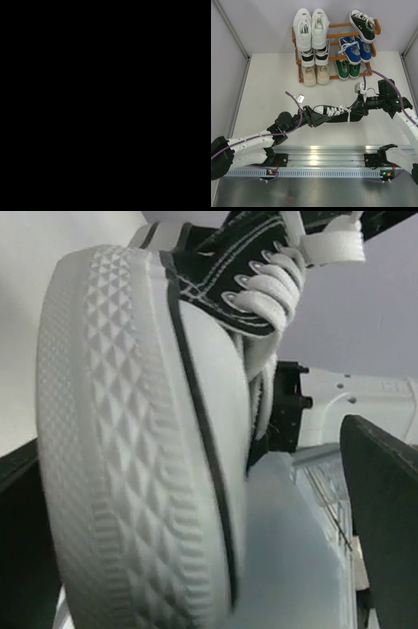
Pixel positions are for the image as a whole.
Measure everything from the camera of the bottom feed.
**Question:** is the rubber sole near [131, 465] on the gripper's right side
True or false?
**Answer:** false

